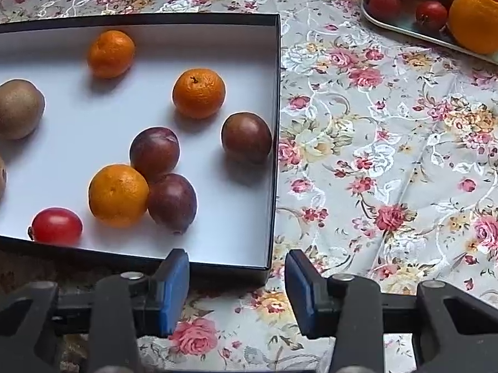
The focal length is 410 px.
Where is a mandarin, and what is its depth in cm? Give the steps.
Location: (199, 90)
Endpoints: (172, 93), (225, 93)
Size in pixels = 225 - 172 = 53 px
Physical size: about 4.0 cm
Distance = focal length * physical size / size in pixels = 410 * 4.0 / 53 = 30.9 cm
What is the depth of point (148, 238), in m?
0.273
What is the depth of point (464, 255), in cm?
25.4
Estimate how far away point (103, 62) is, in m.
0.329
